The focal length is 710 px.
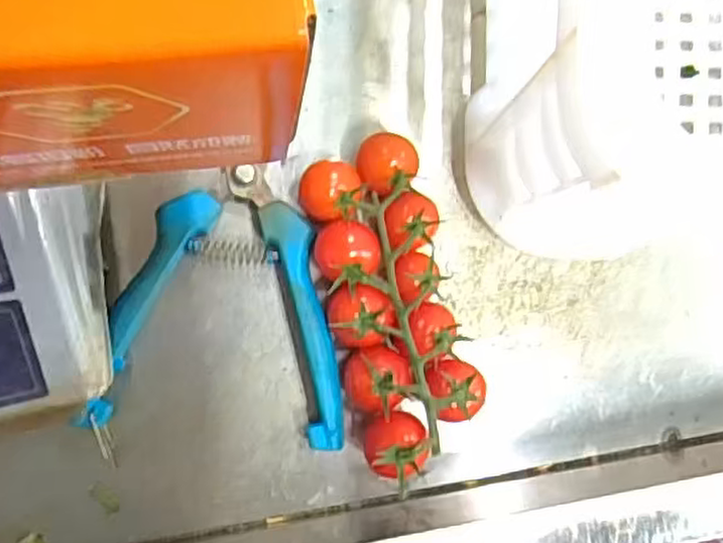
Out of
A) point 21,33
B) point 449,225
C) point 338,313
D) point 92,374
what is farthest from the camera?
point 449,225

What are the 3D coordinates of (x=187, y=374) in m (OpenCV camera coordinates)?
(-0.075, 0.044, 0.304)

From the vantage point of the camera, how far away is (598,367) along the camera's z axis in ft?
1.08

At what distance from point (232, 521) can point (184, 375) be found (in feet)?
0.21

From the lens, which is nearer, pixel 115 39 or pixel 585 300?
pixel 115 39

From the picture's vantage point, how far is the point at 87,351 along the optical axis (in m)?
0.26

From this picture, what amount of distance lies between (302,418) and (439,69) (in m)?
0.17

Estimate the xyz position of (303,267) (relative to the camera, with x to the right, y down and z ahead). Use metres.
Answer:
(-0.025, -0.002, 0.302)

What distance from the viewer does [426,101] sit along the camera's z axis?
32.6 centimetres

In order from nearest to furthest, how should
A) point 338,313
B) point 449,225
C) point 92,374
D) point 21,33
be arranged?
point 21,33, point 92,374, point 338,313, point 449,225

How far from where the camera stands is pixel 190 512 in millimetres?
300

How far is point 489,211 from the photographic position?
0.32 m

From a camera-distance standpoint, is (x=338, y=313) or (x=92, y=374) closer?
(x=92, y=374)

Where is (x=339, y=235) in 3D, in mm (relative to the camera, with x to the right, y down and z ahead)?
(-9, -15, 295)

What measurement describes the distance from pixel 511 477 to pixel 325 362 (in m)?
0.10

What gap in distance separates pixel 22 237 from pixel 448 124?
0.19m

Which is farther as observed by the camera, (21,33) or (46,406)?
(46,406)

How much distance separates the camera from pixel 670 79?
0.32m

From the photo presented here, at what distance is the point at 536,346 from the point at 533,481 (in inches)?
2.39

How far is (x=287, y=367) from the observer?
31.0 cm

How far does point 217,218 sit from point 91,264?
0.06 meters

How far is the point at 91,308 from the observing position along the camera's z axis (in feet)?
0.86

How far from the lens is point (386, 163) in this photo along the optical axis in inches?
11.74
